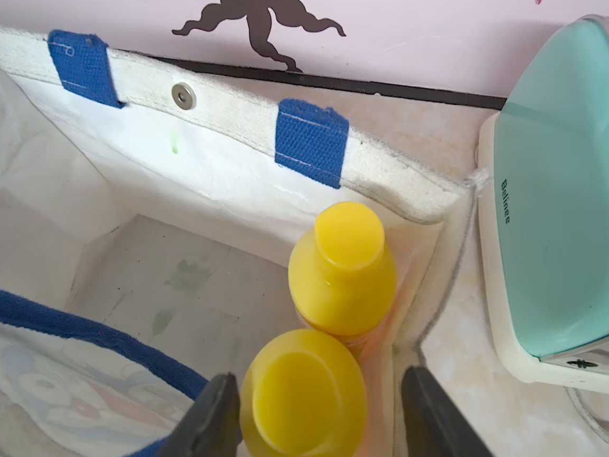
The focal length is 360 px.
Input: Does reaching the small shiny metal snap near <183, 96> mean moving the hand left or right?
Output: left
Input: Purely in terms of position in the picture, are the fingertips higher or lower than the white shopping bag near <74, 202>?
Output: lower
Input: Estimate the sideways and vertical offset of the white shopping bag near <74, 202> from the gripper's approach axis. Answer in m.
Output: left 0.217, down 0.061
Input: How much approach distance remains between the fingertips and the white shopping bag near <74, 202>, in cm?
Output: 20.9
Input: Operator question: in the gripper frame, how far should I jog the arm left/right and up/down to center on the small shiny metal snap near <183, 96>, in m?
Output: left 0.080, up 0.041
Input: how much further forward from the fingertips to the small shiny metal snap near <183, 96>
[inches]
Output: 5.5
